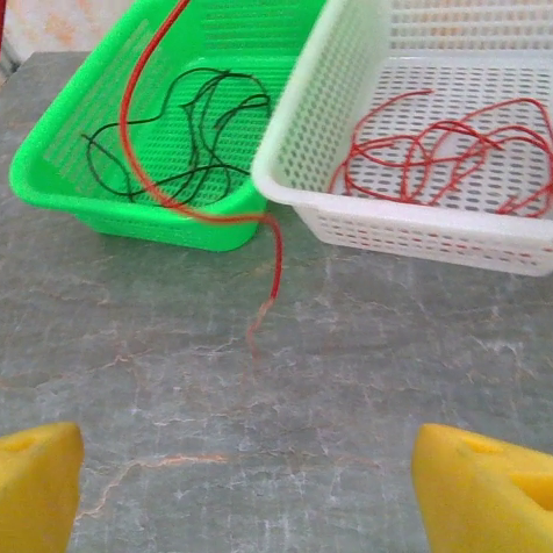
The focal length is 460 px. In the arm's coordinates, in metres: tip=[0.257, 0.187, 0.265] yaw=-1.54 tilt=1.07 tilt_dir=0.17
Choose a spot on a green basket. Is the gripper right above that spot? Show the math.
Green basket: pixel (58, 174)
Going straight down, the gripper lands at: (343, 540)
Error right in the image ≈ -0.247 m
Error up in the image ≈ 0.330 m
Image right, in the arm's axes = (cos(yaw), sin(yaw)) = (cos(-1.54), sin(-1.54)) = (0.031, -1.000)
Image up, in the arm's axes = (-sin(yaw), cos(yaw)) = (1.000, 0.031)
Move = error right * image right + error up * image up = -0.247 * (0.031, -1.000) + 0.330 * (1.000, 0.031) = (0.322, 0.257) m
Goal = tip + move = (0.257, 0.187) + (0.322, 0.257) = (0.579, 0.444) m
Distance to move = sqrt(0.322^2 + 0.257^2) = 0.412 m
Lined up (within 0.02 m)? 0.412 >= 0.02, so no
